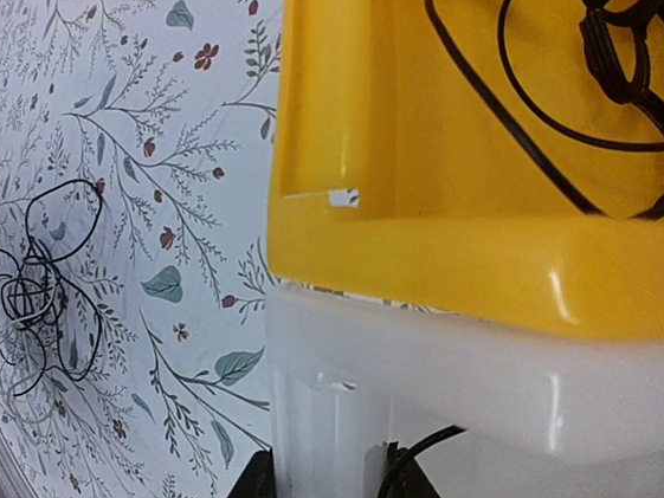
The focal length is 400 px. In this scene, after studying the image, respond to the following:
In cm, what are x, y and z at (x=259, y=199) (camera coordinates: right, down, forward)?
(-3.2, -2.2, 17.7)

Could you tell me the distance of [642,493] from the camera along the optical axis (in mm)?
103

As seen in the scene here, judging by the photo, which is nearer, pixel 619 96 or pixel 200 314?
pixel 619 96

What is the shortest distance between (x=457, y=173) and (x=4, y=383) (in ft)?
1.563

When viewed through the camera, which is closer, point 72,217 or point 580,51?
point 580,51

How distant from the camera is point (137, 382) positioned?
213 mm

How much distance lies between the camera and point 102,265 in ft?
0.747

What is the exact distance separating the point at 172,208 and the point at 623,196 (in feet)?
0.667

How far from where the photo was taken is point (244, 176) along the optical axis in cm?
18.0

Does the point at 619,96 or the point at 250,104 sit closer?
the point at 619,96

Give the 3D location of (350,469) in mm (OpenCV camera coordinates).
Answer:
(4, 43, 72)

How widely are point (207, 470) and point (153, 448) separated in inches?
1.79

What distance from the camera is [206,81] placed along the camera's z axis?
193 mm

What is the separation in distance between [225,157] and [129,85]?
0.347 feet

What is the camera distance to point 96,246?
9.10 inches

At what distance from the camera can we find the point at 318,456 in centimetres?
7.3

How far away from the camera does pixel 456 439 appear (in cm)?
13.6
